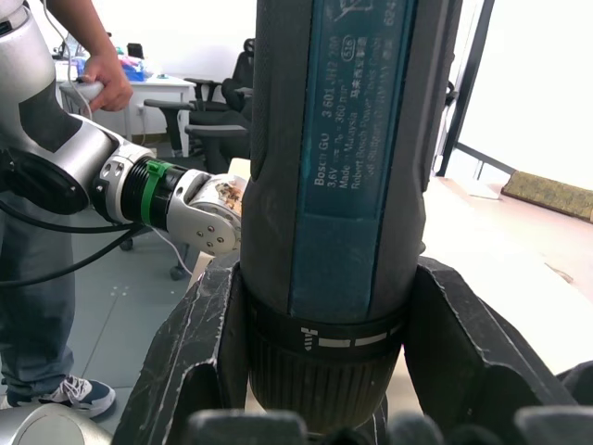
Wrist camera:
Tell me if the surface at column 324, row 405 is farther away than the surface at column 98, row 55. (yes/no)

no

Does the camera see the surface at column 44, row 327 from a shorter distance than the surface at column 395, row 333? (yes/no)

no

Who's farther from the camera here, the surface at column 334, row 191 or the surface at column 14, row 342?

the surface at column 14, row 342

please estimate depth for the surface at column 315, row 344

7.2 centimetres

How far apart are the surface at column 14, row 342 and the surface at column 395, row 333 in real space, point to point?

96.1 centimetres

distance the surface at column 334, row 191 and the surface at column 98, row 55

71.9 centimetres

